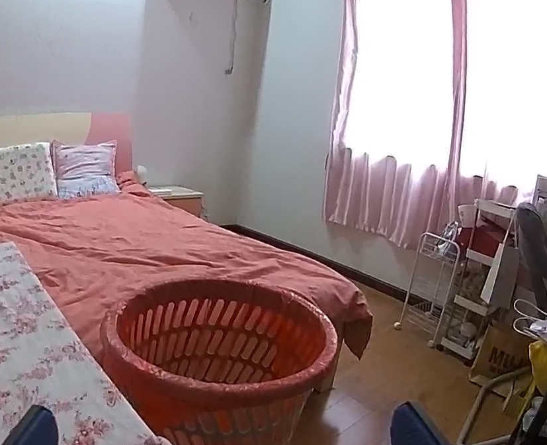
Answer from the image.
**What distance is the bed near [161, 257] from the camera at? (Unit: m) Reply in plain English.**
Looking through the camera, the bed near [161, 257] is about 1.41 metres away.

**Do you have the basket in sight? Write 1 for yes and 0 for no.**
1

